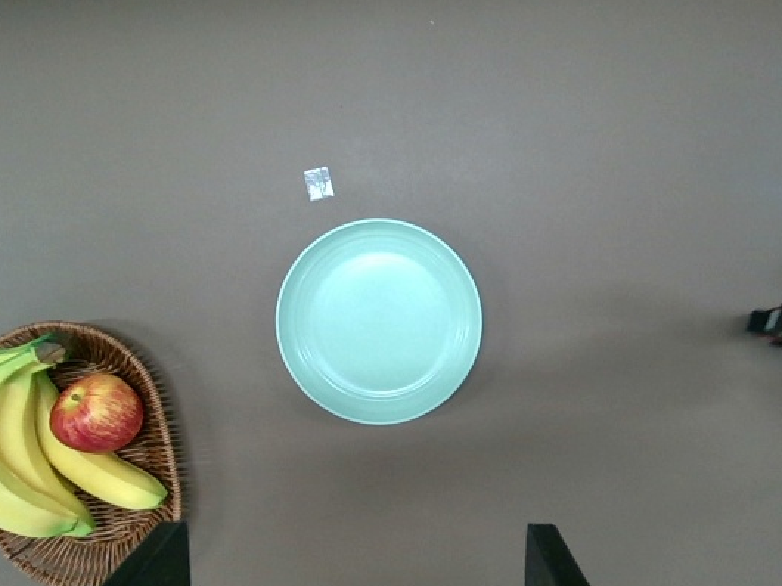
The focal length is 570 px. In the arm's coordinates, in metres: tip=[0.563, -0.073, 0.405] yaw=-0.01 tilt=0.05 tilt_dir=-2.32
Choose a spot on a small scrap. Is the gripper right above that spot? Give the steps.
Small scrap: at (316, 183)
Where the gripper would land: (400, 329)
Gap right in the picture ≈ -0.080 m
Gap up in the picture ≈ 0.144 m
Picture right, in the arm's axes = (cos(yaw), sin(yaw)) = (cos(-0.01), sin(-0.01)) = (1.000, -0.010)
Picture up, in the arm's axes = (-sin(yaw), cos(yaw)) = (0.010, 1.000)
Move = gap right × picture right + gap up × picture up = -0.080 × (1.000, -0.010) + 0.144 × (0.010, 1.000) = (-0.079, 0.145) m
Target = tip + move = (0.563, -0.073) + (-0.079, 0.145) = (0.484, 0.072) m
Distance to move = √((-0.079)² + 0.145²) = 0.165 m
Lined up (within 0.02 m)? 0.165 ≥ 0.02, so no
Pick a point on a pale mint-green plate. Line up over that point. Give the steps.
Pale mint-green plate: at (378, 321)
Where the gripper would land: (400, 329)
Gap right in the picture ≈ -0.022 m
Gap up in the picture ≈ 0.009 m
Picture right, in the arm's axes = (cos(yaw), sin(yaw)) = (cos(-0.01), sin(-0.01)) = (1.000, -0.010)
Picture up, in the arm's axes = (-sin(yaw), cos(yaw)) = (0.010, 1.000)
Move = gap right × picture right + gap up × picture up = -0.022 × (1.000, -0.010) + 0.009 × (0.010, 1.000) = (-0.022, 0.009) m
Target = tip + move = (0.563, -0.073) + (-0.022, 0.009) = (0.541, -0.064) m
Distance to move = √((-0.022)² + 0.009²) = 0.024 m
Already lined up (within 0.02 m)? 0.024 ≥ 0.02, so no
